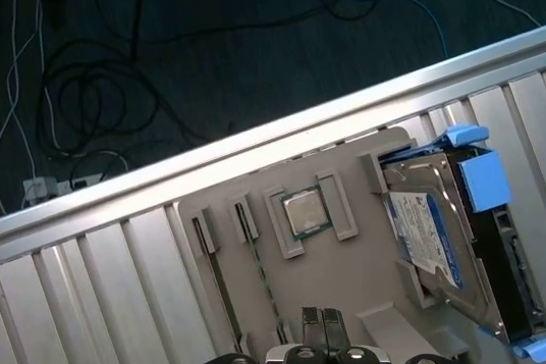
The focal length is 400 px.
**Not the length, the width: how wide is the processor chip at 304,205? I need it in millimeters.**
33

